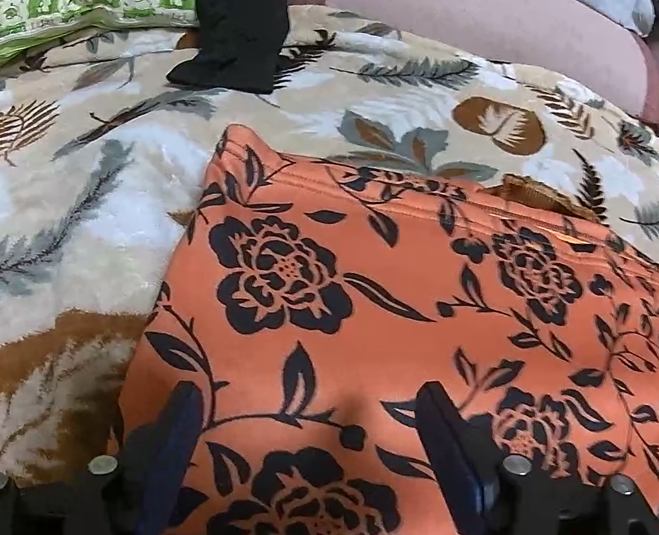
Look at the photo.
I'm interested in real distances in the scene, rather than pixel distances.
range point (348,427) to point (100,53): 52 centimeters
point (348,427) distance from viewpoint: 15 centimeters
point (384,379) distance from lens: 17 centimeters
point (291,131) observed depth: 34 centimeters
